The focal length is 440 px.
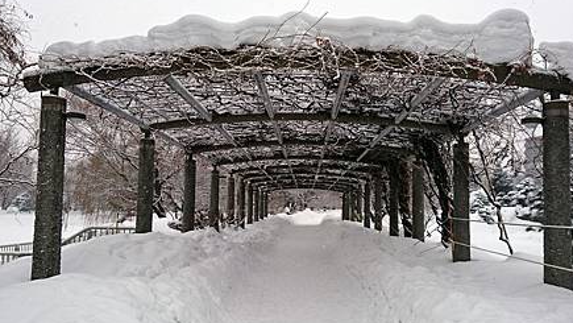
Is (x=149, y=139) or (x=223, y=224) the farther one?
(x=223, y=224)

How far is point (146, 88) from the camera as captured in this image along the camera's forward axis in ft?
18.9

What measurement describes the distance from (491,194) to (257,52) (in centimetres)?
590

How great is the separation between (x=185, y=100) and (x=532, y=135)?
4.89m

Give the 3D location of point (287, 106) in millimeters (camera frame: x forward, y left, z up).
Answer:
(6867, -22, 848)

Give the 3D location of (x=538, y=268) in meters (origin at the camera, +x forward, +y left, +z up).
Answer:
(5.72, -3.30, -1.40)

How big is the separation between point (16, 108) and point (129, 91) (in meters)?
2.38

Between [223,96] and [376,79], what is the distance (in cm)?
214

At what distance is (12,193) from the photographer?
10.6 metres

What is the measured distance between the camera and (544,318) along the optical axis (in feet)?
10.7

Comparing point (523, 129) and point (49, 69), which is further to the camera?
point (523, 129)

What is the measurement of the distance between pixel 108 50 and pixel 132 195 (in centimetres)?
1429

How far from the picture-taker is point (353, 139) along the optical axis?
9352 millimetres

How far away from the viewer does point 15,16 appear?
17.0ft

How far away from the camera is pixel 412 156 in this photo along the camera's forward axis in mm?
9661

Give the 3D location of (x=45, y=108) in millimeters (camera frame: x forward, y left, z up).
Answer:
(5072, 2730, 594)

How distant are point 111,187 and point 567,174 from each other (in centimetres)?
1638

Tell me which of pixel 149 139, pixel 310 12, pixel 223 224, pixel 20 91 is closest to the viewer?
pixel 310 12

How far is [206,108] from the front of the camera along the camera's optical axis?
691cm

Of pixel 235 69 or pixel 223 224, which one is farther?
pixel 223 224

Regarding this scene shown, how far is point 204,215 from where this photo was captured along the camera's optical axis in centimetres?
2046

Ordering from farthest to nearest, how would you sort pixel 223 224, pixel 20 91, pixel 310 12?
pixel 223 224
pixel 20 91
pixel 310 12

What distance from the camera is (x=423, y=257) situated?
7.49 meters
